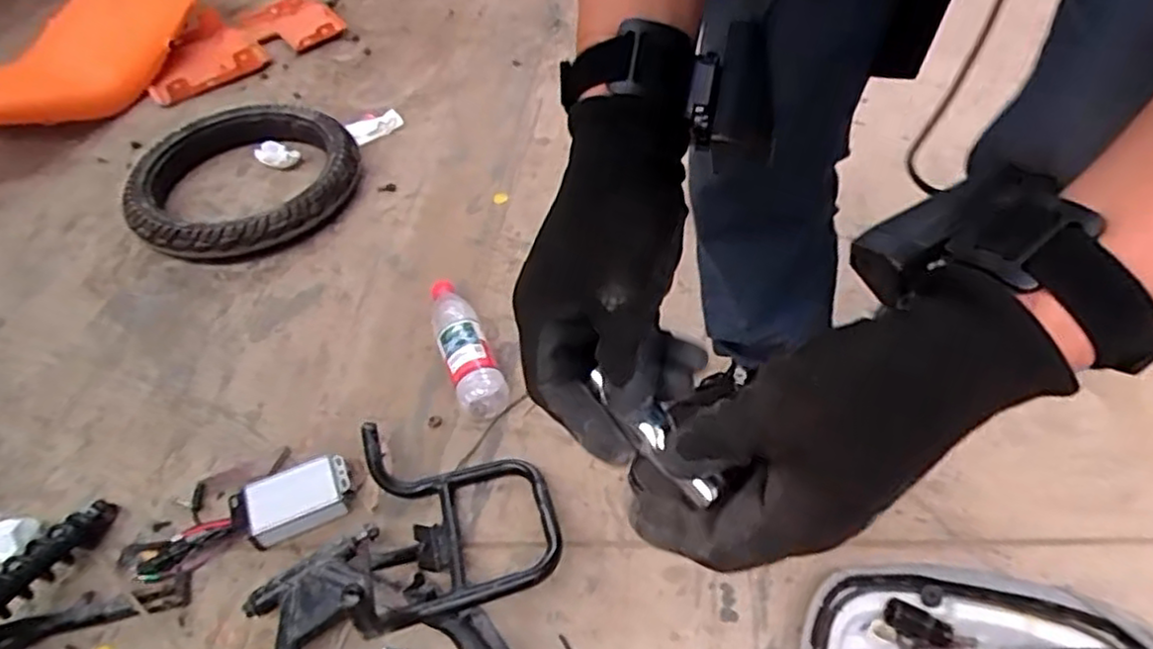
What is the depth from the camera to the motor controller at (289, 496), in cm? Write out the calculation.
Edges: (242, 522), (352, 480)
True size across the line of sight: about 13.5 cm
Apparent size = sqrt((352 - 242)^2 + (522 - 480)^2) = 118 px
Focal length: about 700 px
Depth = focal length * true size / apparent size = 700 * 13.5 / 118 = 80.1 cm
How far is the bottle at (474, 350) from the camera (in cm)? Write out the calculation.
Edges: (435, 281), (494, 416)
True size across the line of sight: about 19.6 cm
Apparent size = sqrt((494 - 435)^2 + (416 - 281)^2) = 147 px
Depth = focal length * true size / apparent size = 700 * 19.6 / 147 = 93.3 cm
